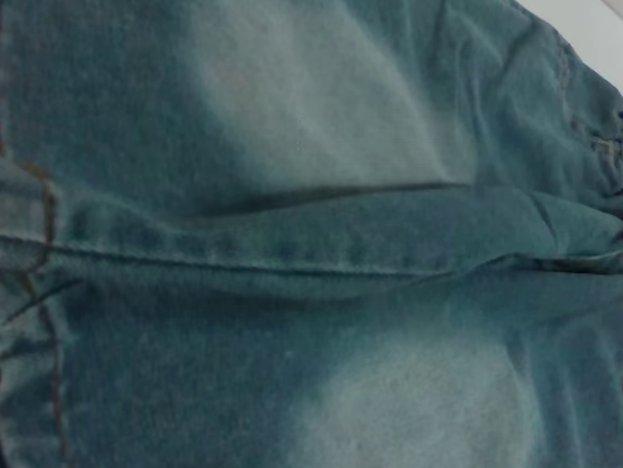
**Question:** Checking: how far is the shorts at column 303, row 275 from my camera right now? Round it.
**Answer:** 9 inches.

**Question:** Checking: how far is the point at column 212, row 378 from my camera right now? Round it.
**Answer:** 9 inches.

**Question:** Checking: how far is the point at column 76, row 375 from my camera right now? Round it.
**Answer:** 7 inches.

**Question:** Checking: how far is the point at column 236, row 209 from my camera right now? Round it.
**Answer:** 10 inches.

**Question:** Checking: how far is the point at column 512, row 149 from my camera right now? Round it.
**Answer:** 16 inches.

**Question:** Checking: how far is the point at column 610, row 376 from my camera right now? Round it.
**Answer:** 17 inches.

